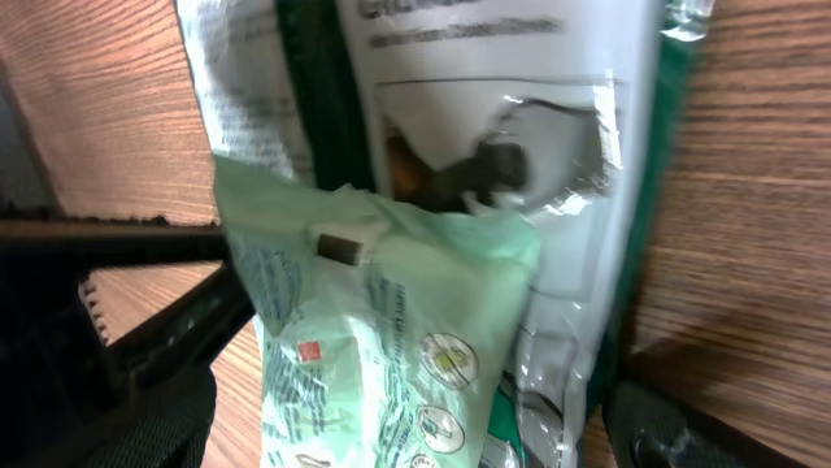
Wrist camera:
[request] how much do we translate the arm in the plane at right angles to the fingers to target the packet @ [384, 284]
[reply] 0.2 in to the left, 0.9 in up.
[request] Along the direction of approach, how far does the packet @ [384, 284] lie ahead of the tips?
[reply] 0.3 in.
